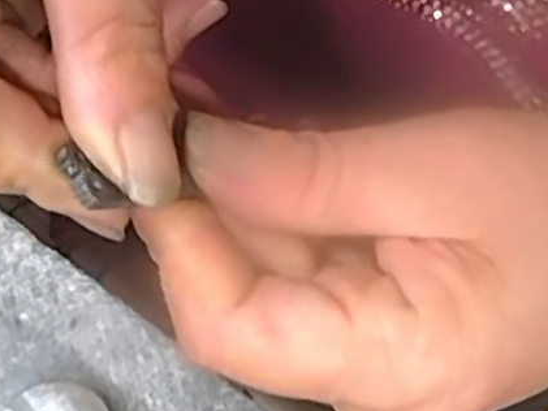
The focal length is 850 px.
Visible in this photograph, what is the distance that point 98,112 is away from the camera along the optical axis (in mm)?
146

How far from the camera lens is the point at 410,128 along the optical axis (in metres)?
0.178

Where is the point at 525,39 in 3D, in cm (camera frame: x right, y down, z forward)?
(7.1, -4.8, 26.0)

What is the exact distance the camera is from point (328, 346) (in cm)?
15.7

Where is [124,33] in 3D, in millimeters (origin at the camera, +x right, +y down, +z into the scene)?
(-26, -30, 149)

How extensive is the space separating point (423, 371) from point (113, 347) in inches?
4.87

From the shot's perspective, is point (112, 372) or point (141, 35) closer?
point (141, 35)

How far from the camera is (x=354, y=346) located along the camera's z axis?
157 millimetres

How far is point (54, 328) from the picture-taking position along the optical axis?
0.255 metres

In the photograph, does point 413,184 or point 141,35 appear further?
point 413,184

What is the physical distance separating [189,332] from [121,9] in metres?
0.061

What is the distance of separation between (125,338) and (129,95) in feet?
0.415

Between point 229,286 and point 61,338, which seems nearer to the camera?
point 229,286

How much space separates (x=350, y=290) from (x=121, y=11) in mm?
67

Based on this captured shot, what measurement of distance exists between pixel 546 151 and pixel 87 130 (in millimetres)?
89

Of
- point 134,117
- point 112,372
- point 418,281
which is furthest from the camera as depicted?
point 112,372

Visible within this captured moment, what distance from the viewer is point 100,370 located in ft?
0.829

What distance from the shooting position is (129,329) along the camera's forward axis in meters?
0.258

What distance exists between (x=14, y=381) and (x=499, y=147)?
0.511 ft

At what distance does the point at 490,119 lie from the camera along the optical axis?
0.580 feet

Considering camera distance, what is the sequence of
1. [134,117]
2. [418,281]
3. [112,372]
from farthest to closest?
1. [112,372]
2. [418,281]
3. [134,117]

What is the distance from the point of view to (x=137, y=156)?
5.76 inches

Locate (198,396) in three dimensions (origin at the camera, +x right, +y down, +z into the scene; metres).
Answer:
(-0.023, 0.057, 0.255)
